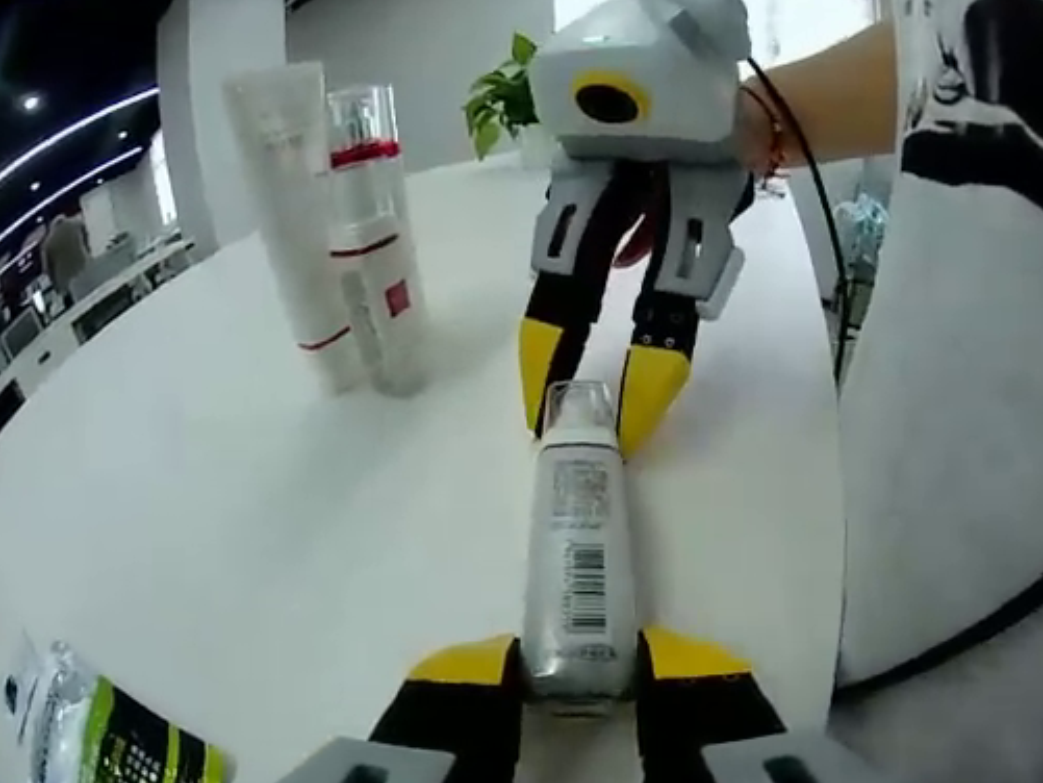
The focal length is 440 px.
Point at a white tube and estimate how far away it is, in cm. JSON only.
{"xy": [581, 625], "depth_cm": 10.0}
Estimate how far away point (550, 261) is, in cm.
17.9
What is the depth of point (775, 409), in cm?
20.6
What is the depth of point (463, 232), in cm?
47.7
